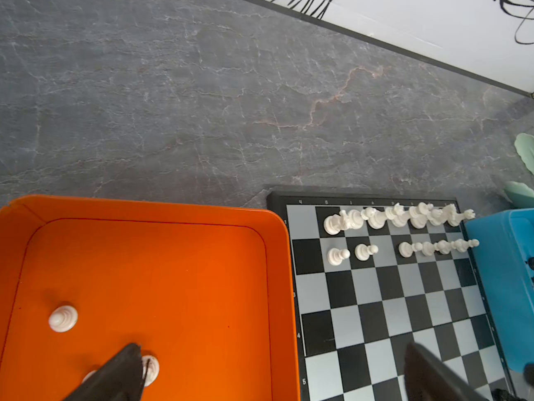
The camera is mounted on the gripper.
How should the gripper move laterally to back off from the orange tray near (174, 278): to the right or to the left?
Right.

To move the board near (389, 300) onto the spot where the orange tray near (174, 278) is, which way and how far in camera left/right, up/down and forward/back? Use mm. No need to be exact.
Left: 201 mm, up: 38 mm and back: 60 mm.

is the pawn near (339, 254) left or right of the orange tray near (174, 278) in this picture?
Right.

